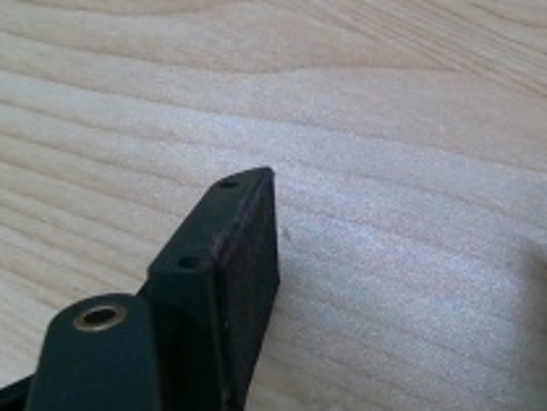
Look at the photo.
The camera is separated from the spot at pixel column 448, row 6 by 13.9 cm.
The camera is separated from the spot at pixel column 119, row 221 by 12.2 cm.
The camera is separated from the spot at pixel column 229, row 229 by 7.6 cm.
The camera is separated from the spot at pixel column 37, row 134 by 13.5 cm.
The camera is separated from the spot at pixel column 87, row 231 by 12.2 cm.
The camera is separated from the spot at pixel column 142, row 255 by 11.8 cm.
